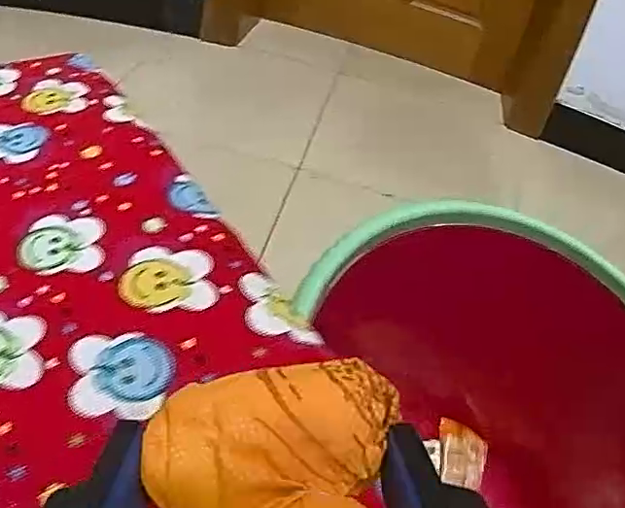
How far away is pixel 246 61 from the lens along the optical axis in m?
1.555

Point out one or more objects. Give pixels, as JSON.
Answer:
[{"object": "orange mesh bag", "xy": [280, 476]}]

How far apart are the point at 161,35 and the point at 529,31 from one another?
104.0 centimetres

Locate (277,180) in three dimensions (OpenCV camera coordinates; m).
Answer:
(-0.071, -0.151, 1.216)

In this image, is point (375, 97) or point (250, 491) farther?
point (375, 97)

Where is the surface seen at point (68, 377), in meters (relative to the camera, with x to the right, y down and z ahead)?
(-0.085, 0.043, 0.195)

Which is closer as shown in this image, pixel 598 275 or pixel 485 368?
pixel 598 275

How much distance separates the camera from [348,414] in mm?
110

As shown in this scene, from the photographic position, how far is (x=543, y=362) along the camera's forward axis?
0.391 meters

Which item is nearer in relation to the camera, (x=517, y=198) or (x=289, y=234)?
(x=289, y=234)

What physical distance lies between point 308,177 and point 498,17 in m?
0.834

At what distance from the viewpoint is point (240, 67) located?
5.004 feet

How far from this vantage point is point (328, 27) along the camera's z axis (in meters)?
1.728

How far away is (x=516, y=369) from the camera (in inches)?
16.03

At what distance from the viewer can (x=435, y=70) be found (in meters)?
1.738

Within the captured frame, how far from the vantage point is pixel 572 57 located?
139.2 centimetres

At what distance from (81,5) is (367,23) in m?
0.859

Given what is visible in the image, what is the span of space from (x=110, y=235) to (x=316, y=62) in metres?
1.475
